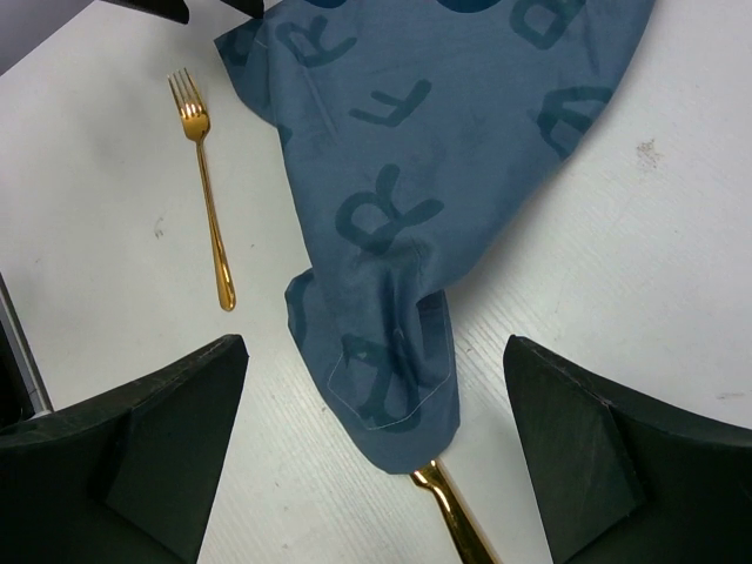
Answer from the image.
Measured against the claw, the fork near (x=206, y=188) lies left.
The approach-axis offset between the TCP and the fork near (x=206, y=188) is 21cm.
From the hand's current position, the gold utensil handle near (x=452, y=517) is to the right.
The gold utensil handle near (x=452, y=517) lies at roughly 26cm from the camera.
